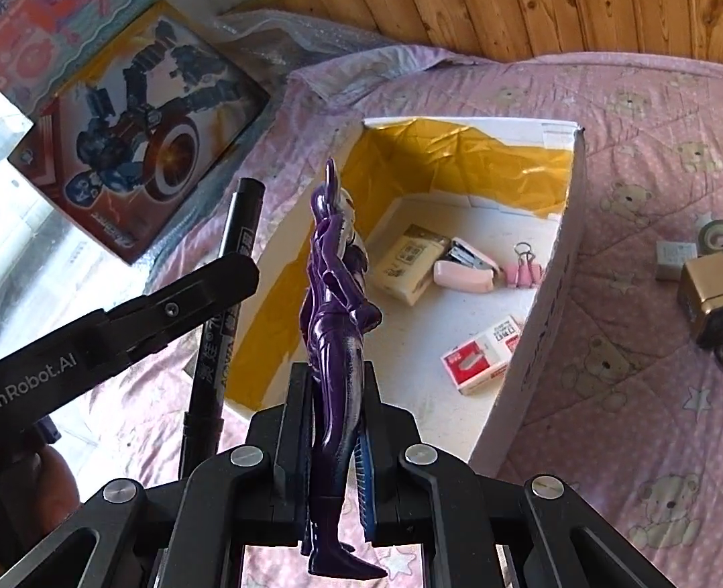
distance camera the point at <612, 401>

27.1 centimetres

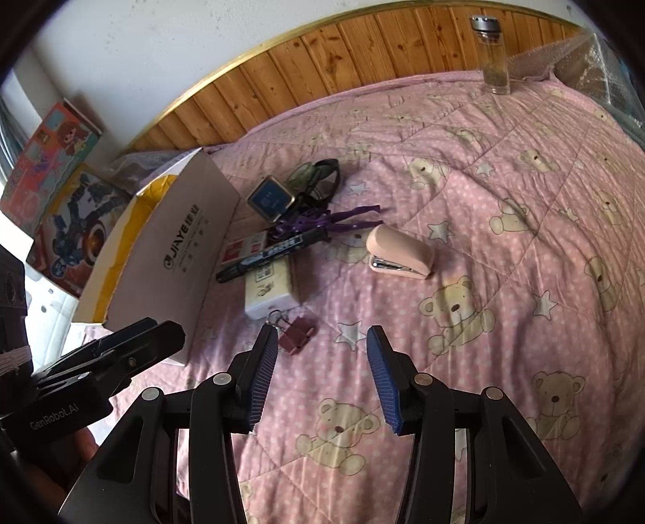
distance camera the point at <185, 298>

30.4 centimetres

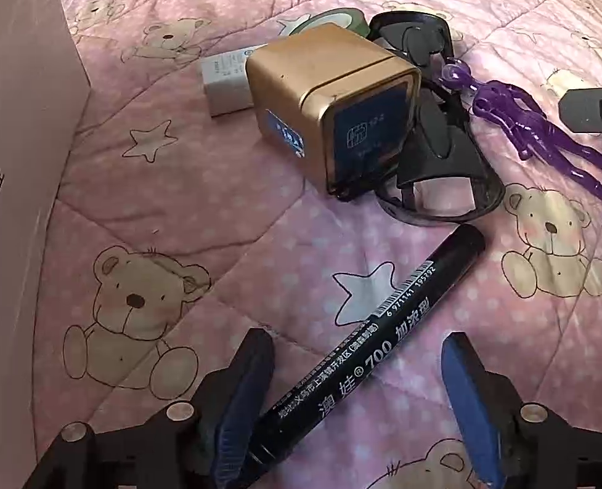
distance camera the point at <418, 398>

11.4 centimetres

